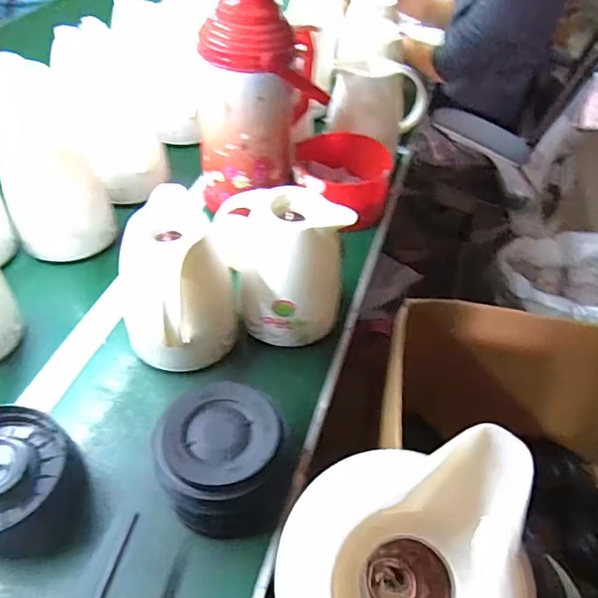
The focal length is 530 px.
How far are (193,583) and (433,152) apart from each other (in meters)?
1.245

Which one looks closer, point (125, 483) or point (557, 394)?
point (125, 483)

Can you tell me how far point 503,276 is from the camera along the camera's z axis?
1366mm

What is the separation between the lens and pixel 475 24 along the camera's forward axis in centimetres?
126.6

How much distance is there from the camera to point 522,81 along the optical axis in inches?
54.18

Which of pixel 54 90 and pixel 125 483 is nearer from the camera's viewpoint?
pixel 125 483

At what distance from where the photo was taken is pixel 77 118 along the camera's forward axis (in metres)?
0.948

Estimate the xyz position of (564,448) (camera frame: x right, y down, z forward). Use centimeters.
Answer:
(51.4, 28.8, 102.4)

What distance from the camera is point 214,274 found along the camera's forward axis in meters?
0.635

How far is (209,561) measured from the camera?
21.66 inches

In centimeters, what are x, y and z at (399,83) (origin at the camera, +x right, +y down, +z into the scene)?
(19.4, -41.7, 102.4)

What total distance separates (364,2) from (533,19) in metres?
0.407

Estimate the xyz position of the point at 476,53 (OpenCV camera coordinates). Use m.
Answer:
(0.435, -0.601, 1.297)

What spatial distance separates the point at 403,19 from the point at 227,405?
1404 millimetres

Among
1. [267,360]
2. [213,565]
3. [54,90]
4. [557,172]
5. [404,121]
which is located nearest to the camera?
[213,565]

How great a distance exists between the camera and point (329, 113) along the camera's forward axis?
1.026 m

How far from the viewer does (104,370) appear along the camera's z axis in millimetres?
704

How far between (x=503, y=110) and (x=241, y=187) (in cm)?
86.6

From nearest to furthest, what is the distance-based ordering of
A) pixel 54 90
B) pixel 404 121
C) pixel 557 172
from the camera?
pixel 54 90, pixel 404 121, pixel 557 172

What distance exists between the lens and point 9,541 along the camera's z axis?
21.00 inches

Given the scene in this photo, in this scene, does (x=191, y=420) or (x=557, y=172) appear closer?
(x=191, y=420)

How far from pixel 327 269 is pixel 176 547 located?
0.370 metres

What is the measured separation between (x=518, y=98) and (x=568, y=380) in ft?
2.636
